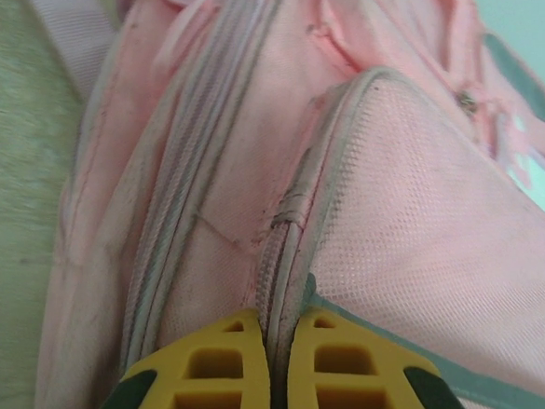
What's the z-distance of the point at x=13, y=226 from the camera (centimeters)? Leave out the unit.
11.6
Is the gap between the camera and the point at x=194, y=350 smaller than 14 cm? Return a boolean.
True
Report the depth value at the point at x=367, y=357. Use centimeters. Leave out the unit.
6.9
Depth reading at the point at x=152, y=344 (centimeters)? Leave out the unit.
9.5
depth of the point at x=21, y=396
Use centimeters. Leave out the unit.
10.8
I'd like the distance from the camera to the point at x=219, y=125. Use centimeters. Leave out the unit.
10.7
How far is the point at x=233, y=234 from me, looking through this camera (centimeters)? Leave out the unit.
10.5
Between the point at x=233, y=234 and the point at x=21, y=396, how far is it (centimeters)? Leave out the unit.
7.9
